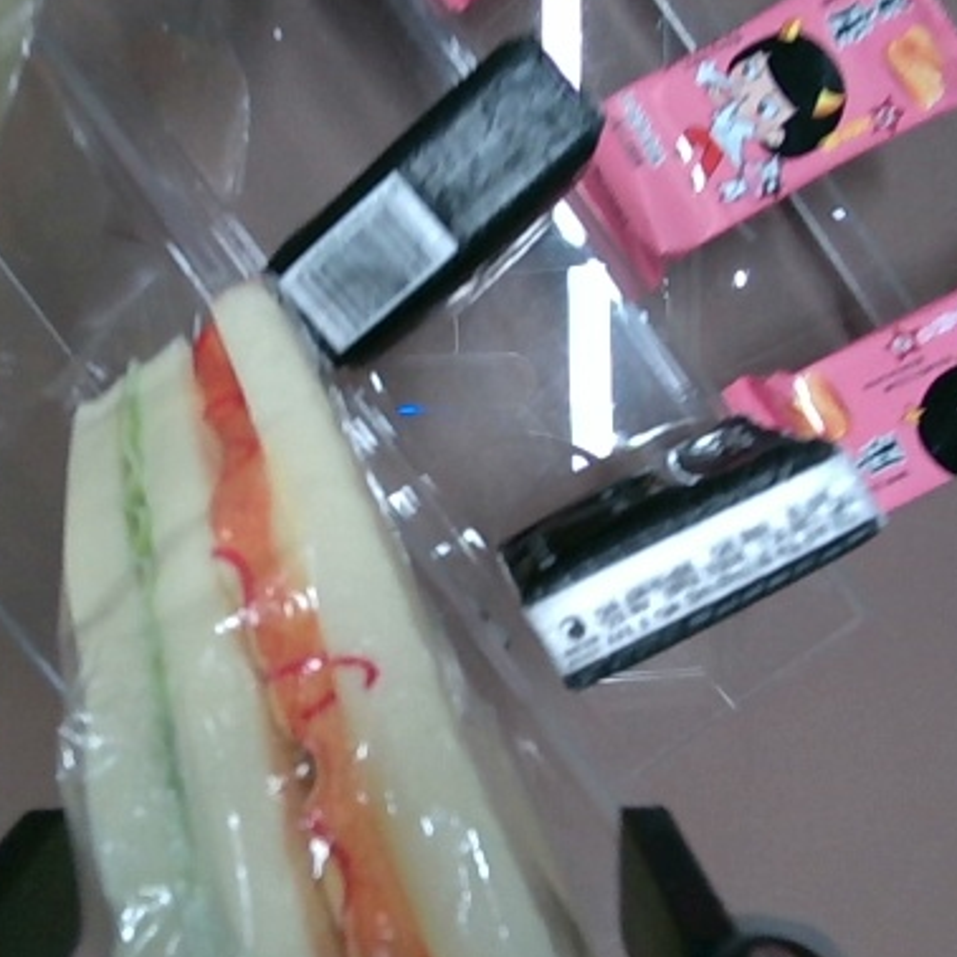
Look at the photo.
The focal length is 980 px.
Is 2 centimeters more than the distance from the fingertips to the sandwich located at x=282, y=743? No
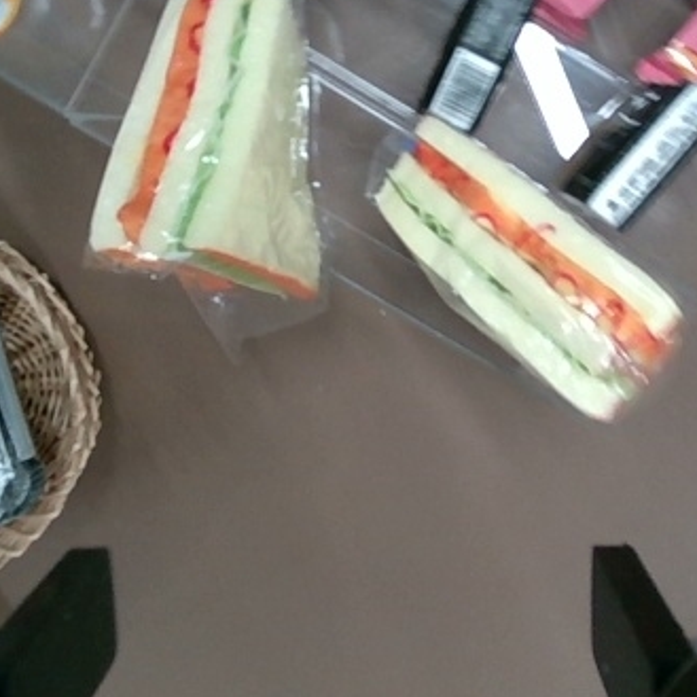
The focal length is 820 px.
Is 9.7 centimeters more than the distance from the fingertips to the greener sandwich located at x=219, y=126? No
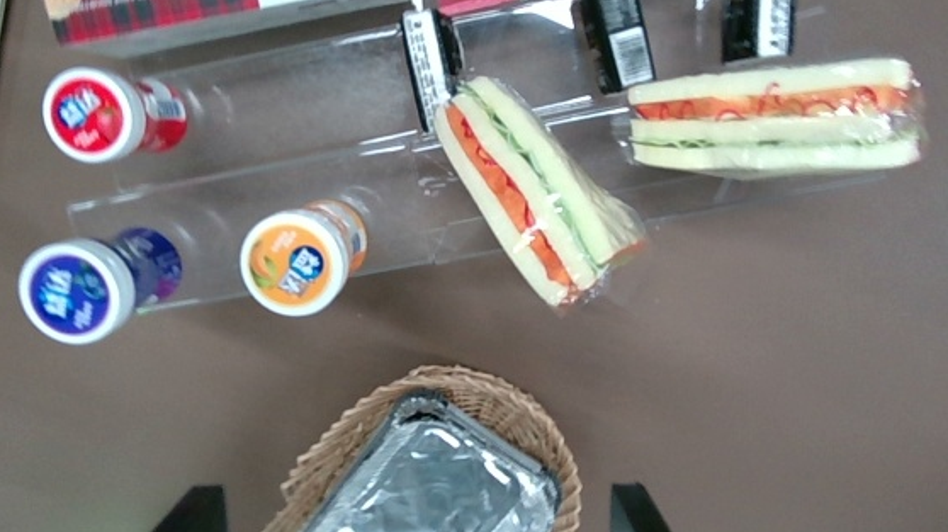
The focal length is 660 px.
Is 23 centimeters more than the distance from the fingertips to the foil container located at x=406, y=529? No
